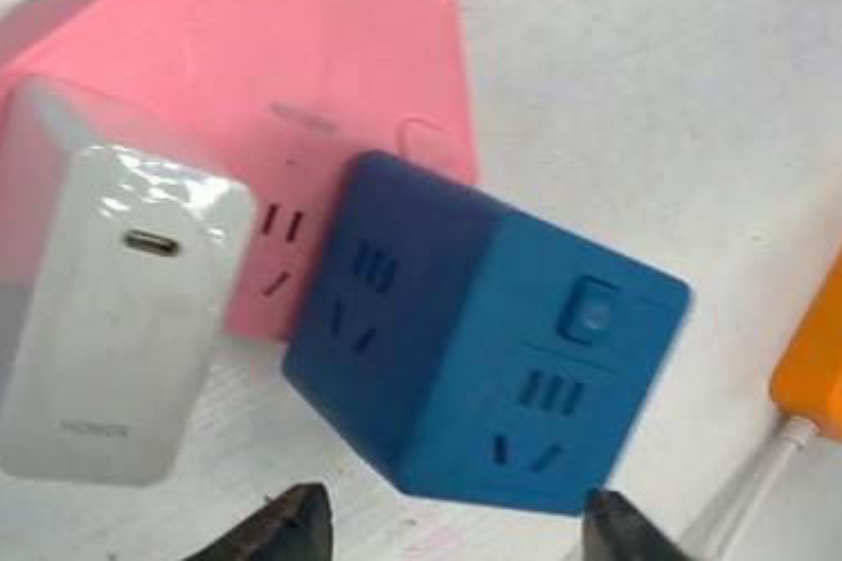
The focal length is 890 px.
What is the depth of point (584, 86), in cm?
28.9
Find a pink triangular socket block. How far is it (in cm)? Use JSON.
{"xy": [273, 16], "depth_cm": 18.0}
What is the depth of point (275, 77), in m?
0.185
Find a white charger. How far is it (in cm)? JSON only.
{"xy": [113, 237], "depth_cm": 13.0}
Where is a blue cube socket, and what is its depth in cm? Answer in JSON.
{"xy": [480, 345], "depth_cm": 16.7}
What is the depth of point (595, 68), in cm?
28.9
